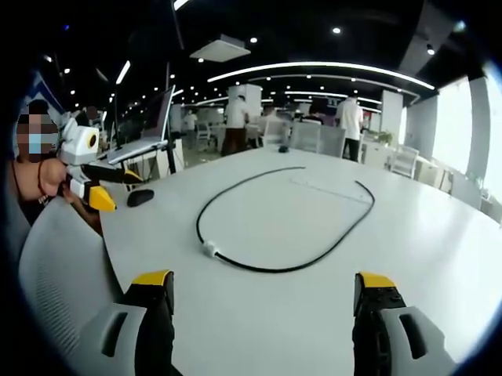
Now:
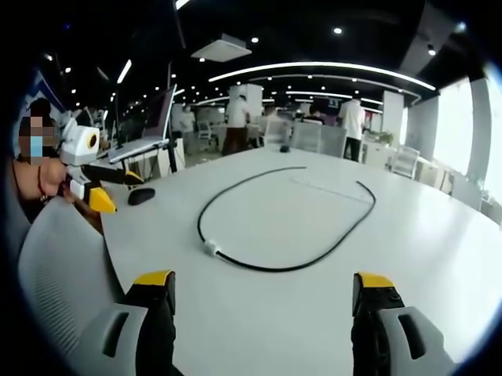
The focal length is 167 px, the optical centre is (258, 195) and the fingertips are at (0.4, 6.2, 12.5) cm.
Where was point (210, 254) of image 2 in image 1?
[209, 255]
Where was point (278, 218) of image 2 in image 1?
[275, 219]
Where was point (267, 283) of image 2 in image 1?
[265, 284]
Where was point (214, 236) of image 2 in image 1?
[213, 237]
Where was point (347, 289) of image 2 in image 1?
[348, 289]
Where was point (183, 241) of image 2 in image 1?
[182, 242]
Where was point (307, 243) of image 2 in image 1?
[304, 244]
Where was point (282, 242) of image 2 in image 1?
[279, 243]
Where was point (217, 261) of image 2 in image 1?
[216, 262]
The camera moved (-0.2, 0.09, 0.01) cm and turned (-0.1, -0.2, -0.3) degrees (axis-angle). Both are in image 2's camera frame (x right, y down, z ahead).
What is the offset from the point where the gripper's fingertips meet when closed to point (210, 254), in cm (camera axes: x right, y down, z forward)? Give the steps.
In image 1: (209, 255)
Lens distortion: small
Without the rotation = (209, 255) rotated by (0.1, 0.2, 0.3) degrees = (209, 254)
Disparity in x = 209 - 210 = -1 px, too small to triangulate
Depth ≈ 27.1 cm
Right of the camera ≈ -8.3 cm
Down from the camera ≈ 10.3 cm
From the fingertips = (right, down, depth) - fingertips = (-8.3, 10.3, 27.1) - (0.4, 6.2, 12.5) = (-8.7, 4.1, 14.6) cm
If I closed now, would that point be between the fingertips? no
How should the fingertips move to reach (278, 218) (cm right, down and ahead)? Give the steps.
In image 1: (275, 219)
Lens distortion: small
Without the rotation = (275, 219) rotated by (0.1, 0.2, 0.3) degrees = (275, 219)
Disparity in x = 275 - 278 = -3 px, too small to triangulate
Depth ≈ 37.9 cm
Right of the camera = (x - centre x) × depth / focal length = (278 - 258) × 37.9 / 167 = 4.5 cm
Down from the camera = (y - centre y) × depth / focal length = (218 - 195) × 37.9 / 167 = 5.2 cm
From the fingertips = (right, down, depth) - fingertips = (4.5, 5.2, 37.9) - (0.4, 6.2, 12.5) = (4.1, -1.0, 25.4) cm
If I closed now, would that point be between the fingertips? no
